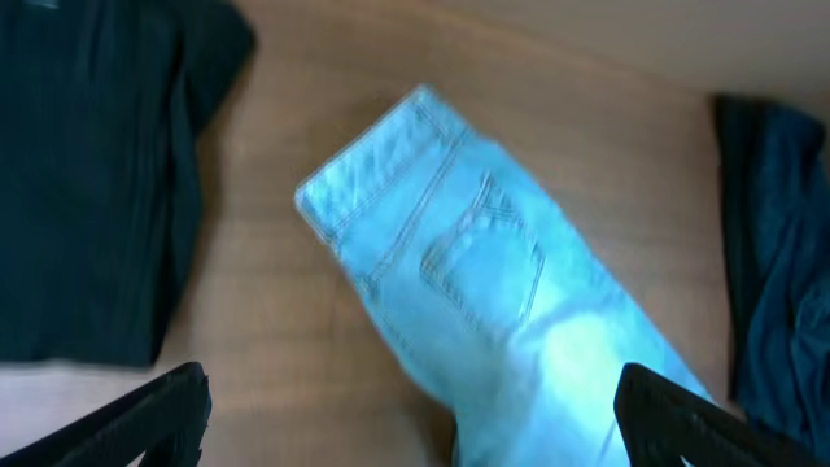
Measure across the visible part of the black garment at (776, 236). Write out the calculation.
Actual size ≈ 46.3 cm
Endpoints: (768, 102), (790, 436)
Apparent size = √((790 − 768)² + (436 − 102)²) = 335 px
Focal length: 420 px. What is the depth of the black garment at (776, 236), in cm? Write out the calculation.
Depth = focal length × actual size ÷ apparent size = 420 × 46.3 ÷ 335 = 58.0 cm
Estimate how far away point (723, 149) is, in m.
0.613
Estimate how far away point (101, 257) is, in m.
0.238
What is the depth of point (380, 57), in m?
0.394
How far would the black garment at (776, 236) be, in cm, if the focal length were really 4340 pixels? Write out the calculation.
Depth = focal length × actual size ÷ apparent size = 4340 × 46.3 ÷ 335 = 599.8 cm
